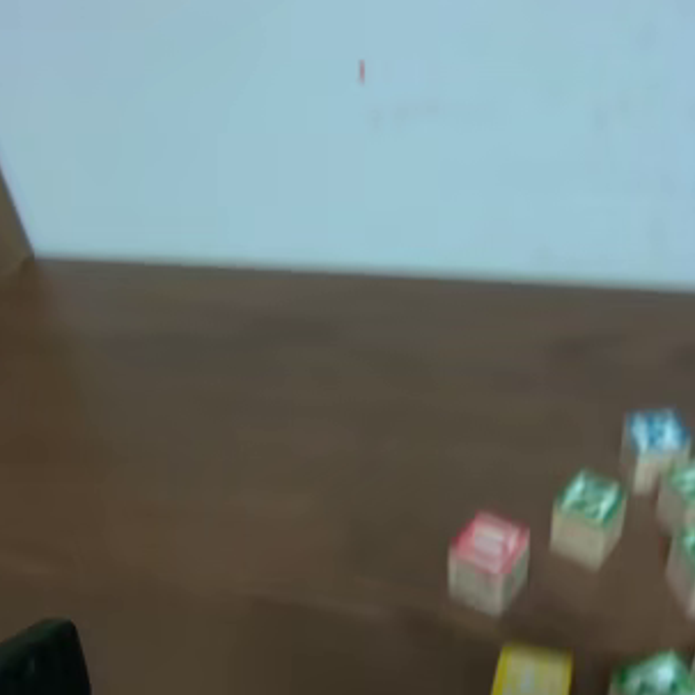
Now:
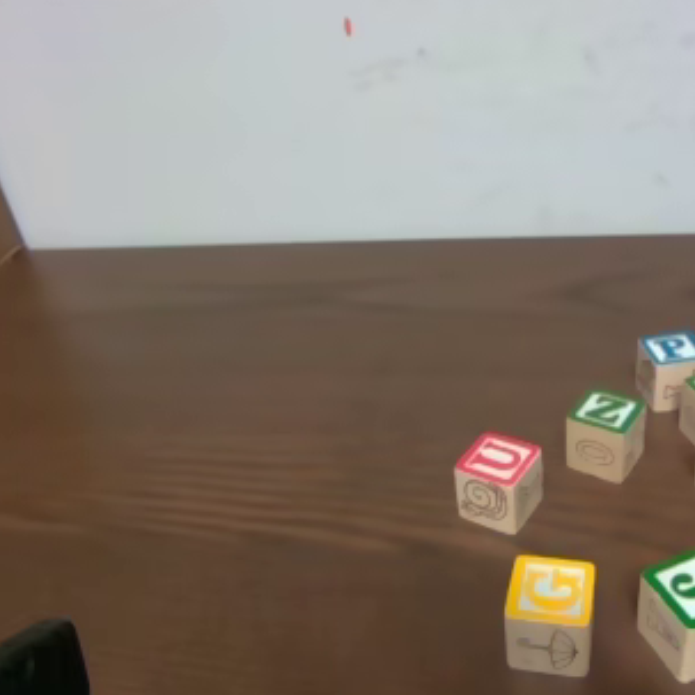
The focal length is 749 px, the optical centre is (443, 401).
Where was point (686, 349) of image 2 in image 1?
[668, 439]
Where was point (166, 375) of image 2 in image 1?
[174, 414]
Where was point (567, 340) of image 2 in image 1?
[558, 404]
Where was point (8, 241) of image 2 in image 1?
[15, 248]
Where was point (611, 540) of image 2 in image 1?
[587, 625]
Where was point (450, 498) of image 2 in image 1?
[442, 572]
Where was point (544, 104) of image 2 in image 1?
[550, 159]
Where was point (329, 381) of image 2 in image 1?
[330, 434]
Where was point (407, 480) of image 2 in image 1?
[402, 549]
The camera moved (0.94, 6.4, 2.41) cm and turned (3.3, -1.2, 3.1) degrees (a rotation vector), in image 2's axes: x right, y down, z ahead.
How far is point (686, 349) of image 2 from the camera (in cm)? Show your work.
In image 1: (668, 439)
Lens distortion: small
With the camera's turn undone = (668, 439) rotated by (-3.3, 1.2, -3.1) degrees = (689, 470)
Shift in y = 470 - 349 = 121 px
Pixels from centre = 470 - 401 = 69 px
Depth = (focal length · move down - pixels from centre · move ahead) / shift = (749 · 6.4 - 69 · 2.41) / 121 = (4793.6 - 166.29) / 121 = 4627.31 / 121 = 38.2 cm
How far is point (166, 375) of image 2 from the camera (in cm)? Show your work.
In image 1: (174, 414)
Lens distortion: small
With the camera's turn undone = (174, 414) rotated by (-3.3, 1.2, -3.1) degrees = (193, 471)
Shift in y = 471 - 375 = 96 px
Pixels from centre = 471 - 401 = 70 px
Depth = (focal length · move down - pixels from centre · move ahead) / shift = (749 · 6.4 - 70 · 2.41) / 96 = (4793.6 - 168.7) / 96 = 4624.9 / 96 = 48.2 cm
